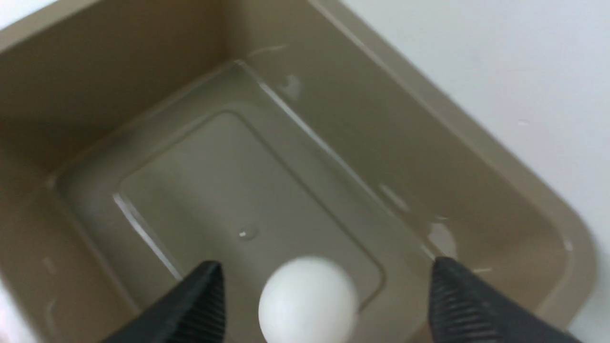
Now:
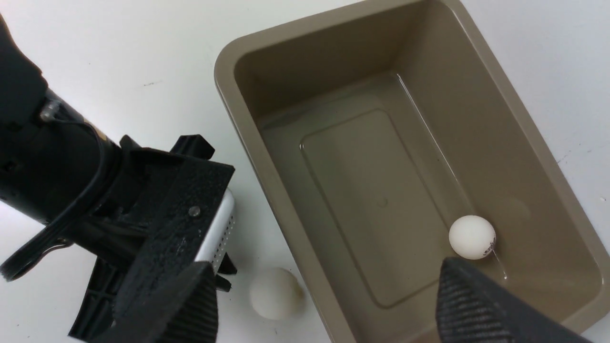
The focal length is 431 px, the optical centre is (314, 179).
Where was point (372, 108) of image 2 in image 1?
[215, 113]
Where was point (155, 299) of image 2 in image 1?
on the gripper
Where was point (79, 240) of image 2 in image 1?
moved
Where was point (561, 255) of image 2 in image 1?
[501, 226]
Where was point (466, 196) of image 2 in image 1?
[369, 186]
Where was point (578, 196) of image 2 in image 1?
[496, 132]
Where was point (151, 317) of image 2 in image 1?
on the gripper
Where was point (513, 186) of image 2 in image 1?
[405, 149]
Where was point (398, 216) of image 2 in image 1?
[279, 242]
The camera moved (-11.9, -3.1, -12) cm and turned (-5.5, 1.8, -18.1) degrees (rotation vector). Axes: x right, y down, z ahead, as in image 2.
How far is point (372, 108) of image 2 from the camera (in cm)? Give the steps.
In image 1: (215, 113)
Lens distortion: small
Without the rotation = (215, 113) rotated by (5.5, -1.8, 18.1) degrees = (231, 39)
Shift in x = 231 - 372 = -141 px
Pixels from centre = 231 - 314 = -83 px
Depth = (focal length × move right - pixels from centre × move ahead) / shift = (431 × (-11.9) - (-83) × (-12)) / (-141) = (-5128.9 - 996) / (-141) = -6124.9 / (-141) = 43.4 cm
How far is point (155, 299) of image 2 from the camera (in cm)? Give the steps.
In image 1: it moves with the camera, so can't triangulate
Estimated depth ≈ 9.4 cm
